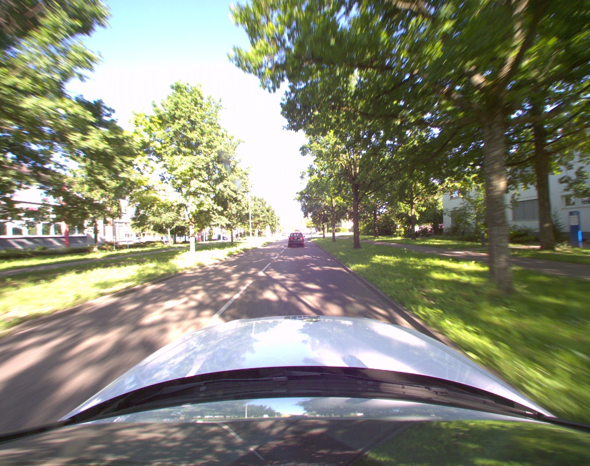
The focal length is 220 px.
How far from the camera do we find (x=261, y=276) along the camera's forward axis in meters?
7.92

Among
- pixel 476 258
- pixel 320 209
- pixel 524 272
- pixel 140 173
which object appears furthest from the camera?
pixel 320 209

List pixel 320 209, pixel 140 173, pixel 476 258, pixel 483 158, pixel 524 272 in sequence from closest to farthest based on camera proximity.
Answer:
pixel 483 158 → pixel 524 272 → pixel 140 173 → pixel 476 258 → pixel 320 209

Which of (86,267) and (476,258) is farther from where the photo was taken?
(86,267)

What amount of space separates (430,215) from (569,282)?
30.4m

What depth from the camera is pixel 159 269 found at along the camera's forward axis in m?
9.77

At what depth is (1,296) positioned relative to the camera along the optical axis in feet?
19.1

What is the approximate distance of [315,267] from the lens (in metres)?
9.84

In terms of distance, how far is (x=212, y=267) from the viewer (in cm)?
1091

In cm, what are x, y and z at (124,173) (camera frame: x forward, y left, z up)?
(702, 557, 184)

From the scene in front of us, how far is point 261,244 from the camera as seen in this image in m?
30.0

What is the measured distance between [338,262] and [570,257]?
868 cm

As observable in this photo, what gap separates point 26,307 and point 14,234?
25.4 meters

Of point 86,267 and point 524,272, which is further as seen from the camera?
point 86,267

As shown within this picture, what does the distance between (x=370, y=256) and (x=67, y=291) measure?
1169cm

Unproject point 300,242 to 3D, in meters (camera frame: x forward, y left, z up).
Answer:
(23.01, -0.09, -1.15)

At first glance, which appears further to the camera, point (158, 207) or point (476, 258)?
point (158, 207)

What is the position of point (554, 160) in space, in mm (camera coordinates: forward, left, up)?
(14385, -16615, 4609)

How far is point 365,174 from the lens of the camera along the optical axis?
332 inches

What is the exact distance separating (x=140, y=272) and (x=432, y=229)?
34957mm

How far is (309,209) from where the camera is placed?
37.3 meters

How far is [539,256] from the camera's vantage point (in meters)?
9.02

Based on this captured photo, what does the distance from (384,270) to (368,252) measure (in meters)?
6.29
